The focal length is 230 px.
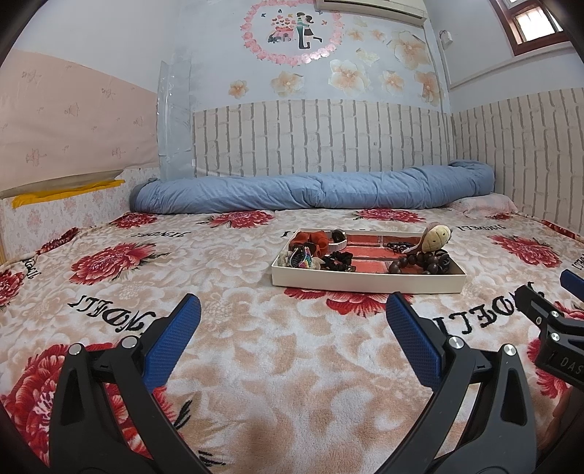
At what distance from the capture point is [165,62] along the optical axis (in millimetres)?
1083

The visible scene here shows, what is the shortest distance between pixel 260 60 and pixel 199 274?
143.9cm

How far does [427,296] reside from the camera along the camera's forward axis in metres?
0.302

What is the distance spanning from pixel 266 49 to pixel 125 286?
1.562 metres

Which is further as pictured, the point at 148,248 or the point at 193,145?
the point at 193,145

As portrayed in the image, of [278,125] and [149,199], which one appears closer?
[149,199]

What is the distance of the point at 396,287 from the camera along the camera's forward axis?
31.5cm

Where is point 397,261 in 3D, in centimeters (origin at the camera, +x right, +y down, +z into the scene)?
(20.0, 5.7, 39.4)

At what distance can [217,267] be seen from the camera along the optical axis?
0.431m

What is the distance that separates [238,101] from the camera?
1253 mm

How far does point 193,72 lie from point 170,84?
0.188m

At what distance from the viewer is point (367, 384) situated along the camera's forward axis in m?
0.166

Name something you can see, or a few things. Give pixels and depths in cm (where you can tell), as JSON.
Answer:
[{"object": "shallow white tray", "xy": [368, 282], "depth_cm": 32.3}, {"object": "black scrunchie", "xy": [337, 260], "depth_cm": 43.0}, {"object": "red scrunchie", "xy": [310, 239]}, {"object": "rolled blue quilt", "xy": [310, 191], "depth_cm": 96.9}, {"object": "dark bead bracelet", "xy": [420, 260]}, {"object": "white band", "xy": [339, 239]}]

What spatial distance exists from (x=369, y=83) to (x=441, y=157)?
2.361 feet

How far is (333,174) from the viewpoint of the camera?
43.01 inches

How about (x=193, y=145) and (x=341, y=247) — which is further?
(x=193, y=145)

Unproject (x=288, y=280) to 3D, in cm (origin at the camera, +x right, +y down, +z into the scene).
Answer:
(-0.6, 7.7, 35.4)

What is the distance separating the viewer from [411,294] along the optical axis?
31.4cm
